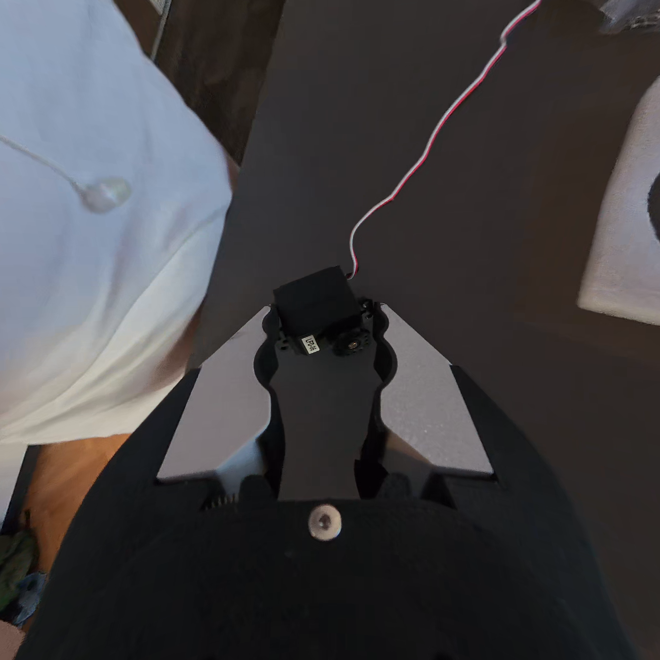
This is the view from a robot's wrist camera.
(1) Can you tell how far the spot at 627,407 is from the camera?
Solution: about 0.125 metres
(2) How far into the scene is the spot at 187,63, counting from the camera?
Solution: about 1.973 metres
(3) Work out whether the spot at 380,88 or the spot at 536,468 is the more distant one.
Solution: the spot at 380,88
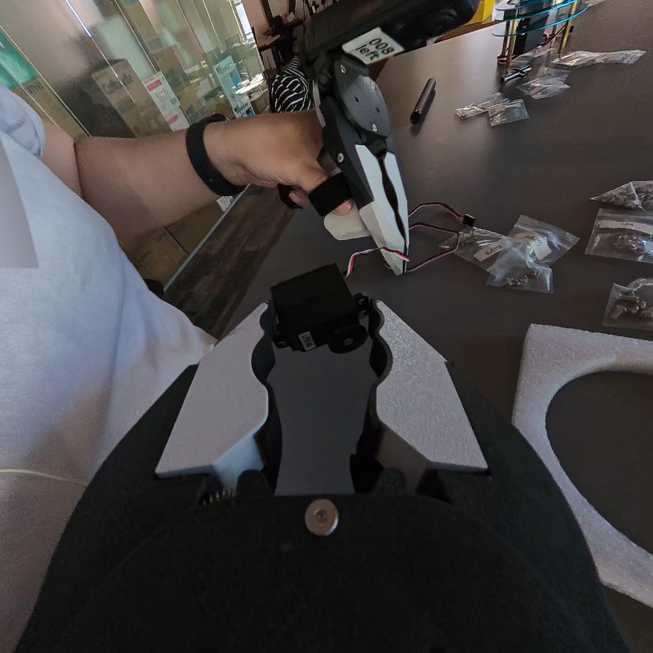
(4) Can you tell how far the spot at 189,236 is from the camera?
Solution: about 2.638 metres
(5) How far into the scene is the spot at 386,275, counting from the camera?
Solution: about 0.248 metres
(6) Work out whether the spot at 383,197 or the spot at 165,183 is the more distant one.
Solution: the spot at 165,183
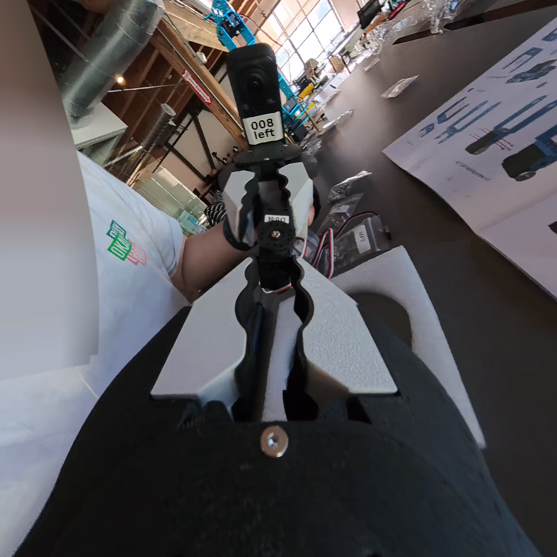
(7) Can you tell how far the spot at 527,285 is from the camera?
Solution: about 0.112 metres
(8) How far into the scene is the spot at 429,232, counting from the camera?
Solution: about 0.170 metres
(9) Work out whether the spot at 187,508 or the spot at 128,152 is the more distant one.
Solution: the spot at 128,152
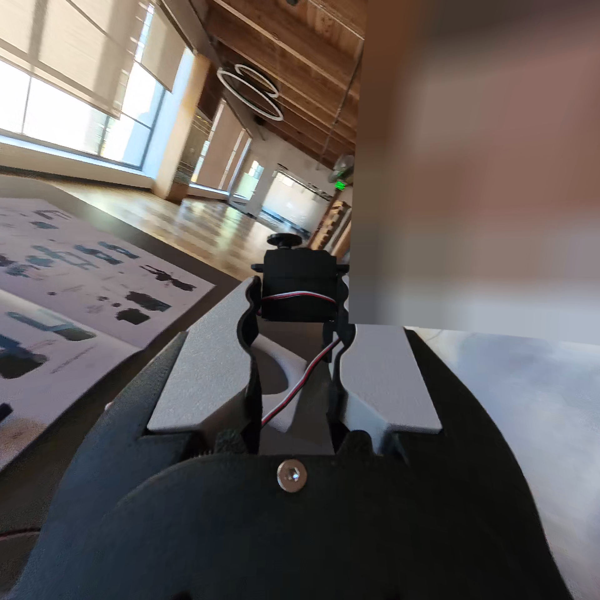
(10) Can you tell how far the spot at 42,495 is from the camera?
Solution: about 0.122 metres
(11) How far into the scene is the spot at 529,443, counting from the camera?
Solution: about 0.221 metres
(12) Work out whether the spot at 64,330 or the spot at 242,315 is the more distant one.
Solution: the spot at 64,330
